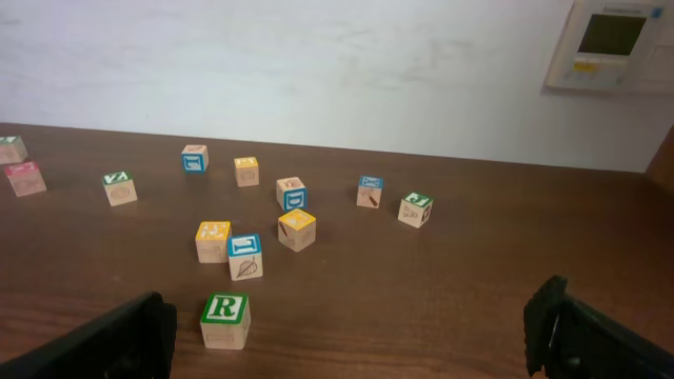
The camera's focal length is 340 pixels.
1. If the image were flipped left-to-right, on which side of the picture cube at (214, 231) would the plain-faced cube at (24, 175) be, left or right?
right
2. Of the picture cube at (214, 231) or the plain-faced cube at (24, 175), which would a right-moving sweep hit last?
the picture cube
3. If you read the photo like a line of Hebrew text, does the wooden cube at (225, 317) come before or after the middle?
after
